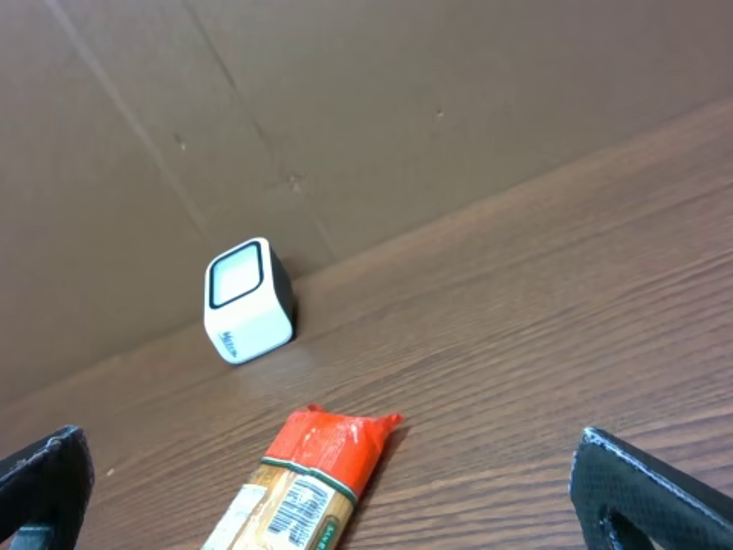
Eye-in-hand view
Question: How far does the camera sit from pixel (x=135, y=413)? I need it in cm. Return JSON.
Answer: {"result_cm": 57.3}

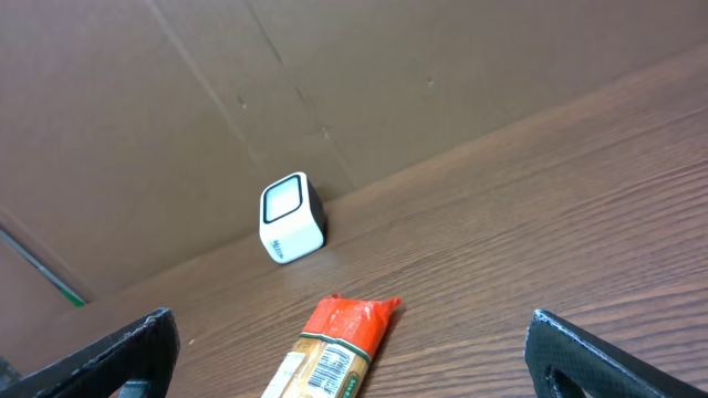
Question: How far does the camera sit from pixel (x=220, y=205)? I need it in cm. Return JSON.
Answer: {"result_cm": 73.5}

